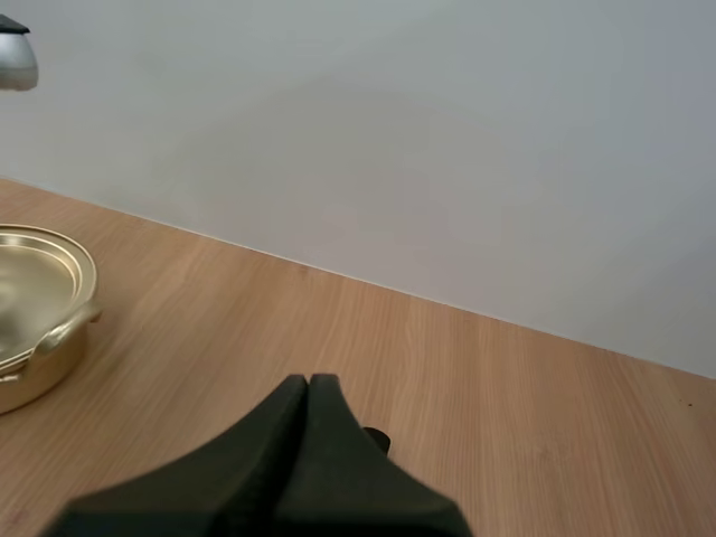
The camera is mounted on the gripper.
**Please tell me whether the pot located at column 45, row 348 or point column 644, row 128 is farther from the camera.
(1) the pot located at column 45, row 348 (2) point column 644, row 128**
(2) point column 644, row 128

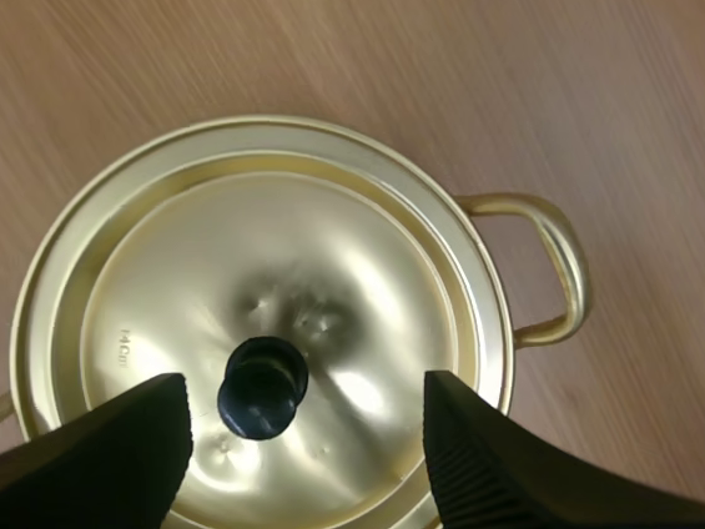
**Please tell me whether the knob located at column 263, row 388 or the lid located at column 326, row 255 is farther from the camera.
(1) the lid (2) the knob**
(1) the lid

